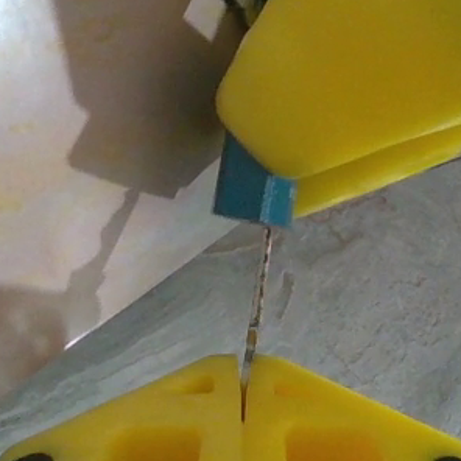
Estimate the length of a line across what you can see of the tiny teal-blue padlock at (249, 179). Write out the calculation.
Actual span ≈ 1.1 cm
Edge pixels: (218, 173), (294, 189)
Apparent span = √((294 - 218)² + (189 - 173)²) = 78 px
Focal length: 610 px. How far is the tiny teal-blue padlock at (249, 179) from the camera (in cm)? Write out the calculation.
Distance from the camera = focal length × actual span / apparent span = 610 × 1.1 / 78 = 8.6 cm
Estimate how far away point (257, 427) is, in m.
0.069
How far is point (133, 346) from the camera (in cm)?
21.2
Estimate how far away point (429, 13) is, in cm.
6.5
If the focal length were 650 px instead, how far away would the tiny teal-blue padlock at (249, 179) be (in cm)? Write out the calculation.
Distance from the camera = focal length × actual span / apparent span = 650 × 1.1 / 78 = 9.2 cm
